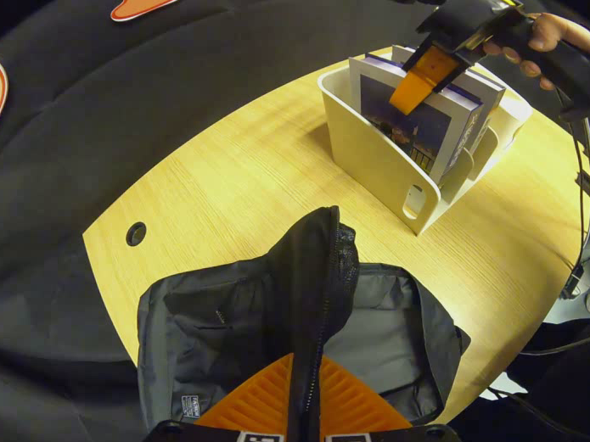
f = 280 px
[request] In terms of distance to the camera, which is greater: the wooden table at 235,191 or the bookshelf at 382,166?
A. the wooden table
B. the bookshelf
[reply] A
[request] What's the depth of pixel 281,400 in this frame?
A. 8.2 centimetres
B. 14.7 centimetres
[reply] A
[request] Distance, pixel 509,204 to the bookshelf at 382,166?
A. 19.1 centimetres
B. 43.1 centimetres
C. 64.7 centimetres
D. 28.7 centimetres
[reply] D
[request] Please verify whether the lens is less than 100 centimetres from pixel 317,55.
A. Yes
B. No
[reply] A
